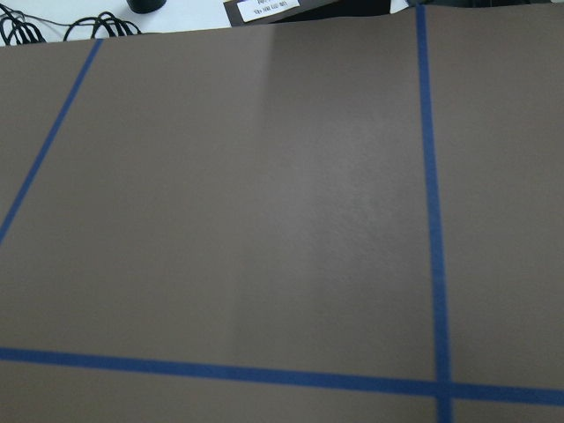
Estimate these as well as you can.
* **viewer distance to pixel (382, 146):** 37.2 cm.
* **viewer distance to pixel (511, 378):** 26.8 cm.
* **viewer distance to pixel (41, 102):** 46.3 cm.
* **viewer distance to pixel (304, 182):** 36.3 cm.
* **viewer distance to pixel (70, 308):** 33.3 cm.
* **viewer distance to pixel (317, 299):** 31.1 cm.
